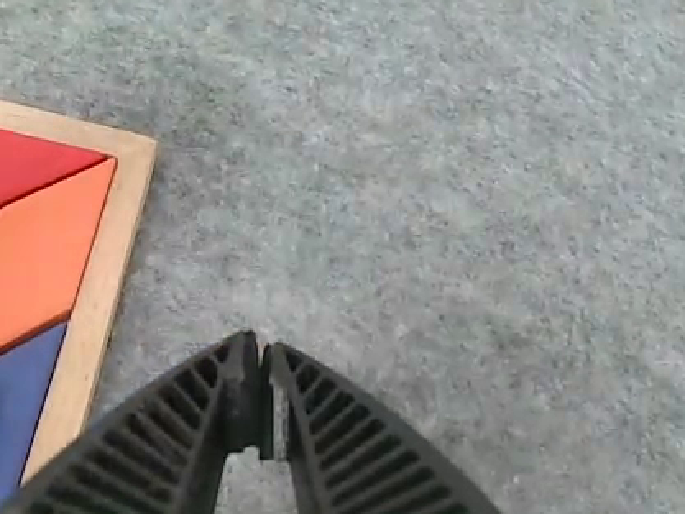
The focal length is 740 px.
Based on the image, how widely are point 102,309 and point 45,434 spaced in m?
0.034

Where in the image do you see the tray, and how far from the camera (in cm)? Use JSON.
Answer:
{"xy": [114, 291], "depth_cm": 19.4}

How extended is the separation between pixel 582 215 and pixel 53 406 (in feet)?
0.608

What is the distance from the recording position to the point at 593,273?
0.255m

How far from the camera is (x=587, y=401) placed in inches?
9.01

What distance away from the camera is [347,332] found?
21.6 centimetres

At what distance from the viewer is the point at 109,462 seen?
94 mm

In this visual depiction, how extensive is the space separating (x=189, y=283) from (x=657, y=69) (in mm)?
227

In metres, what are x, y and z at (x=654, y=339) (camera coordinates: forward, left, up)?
(0.249, -0.102, -0.027)

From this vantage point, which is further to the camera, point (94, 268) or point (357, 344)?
point (357, 344)

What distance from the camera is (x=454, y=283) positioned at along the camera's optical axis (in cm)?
23.6

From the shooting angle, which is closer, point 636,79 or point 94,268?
point 94,268

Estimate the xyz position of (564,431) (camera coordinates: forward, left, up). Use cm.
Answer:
(22.2, -6.5, -5.1)

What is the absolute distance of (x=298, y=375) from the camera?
4.61 inches

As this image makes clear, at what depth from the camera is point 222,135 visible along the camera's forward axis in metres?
0.238

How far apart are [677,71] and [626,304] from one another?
12.9cm

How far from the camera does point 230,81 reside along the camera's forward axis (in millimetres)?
250

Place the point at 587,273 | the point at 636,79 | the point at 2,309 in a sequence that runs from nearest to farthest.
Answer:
the point at 2,309, the point at 587,273, the point at 636,79
